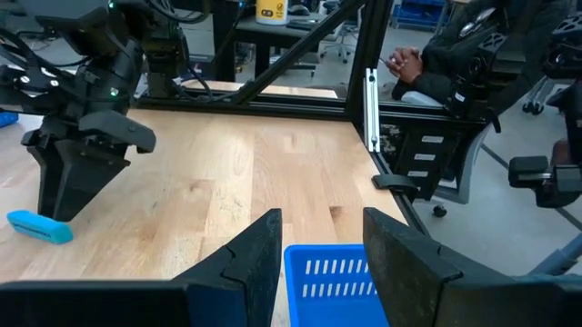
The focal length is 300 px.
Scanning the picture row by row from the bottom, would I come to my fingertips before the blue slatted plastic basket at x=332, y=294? no
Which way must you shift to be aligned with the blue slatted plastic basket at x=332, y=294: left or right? right
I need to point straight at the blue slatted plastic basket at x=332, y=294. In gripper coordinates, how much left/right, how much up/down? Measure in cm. right by 2.2 cm, then down by 12.8 cm
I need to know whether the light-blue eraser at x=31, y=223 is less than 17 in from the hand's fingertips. yes
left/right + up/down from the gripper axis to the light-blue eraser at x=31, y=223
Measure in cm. left by 23.7 cm, then down by 7.7 cm
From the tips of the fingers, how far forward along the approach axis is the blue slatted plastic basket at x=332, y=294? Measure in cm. ~9.7 cm
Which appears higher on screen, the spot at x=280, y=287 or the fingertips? the fingertips
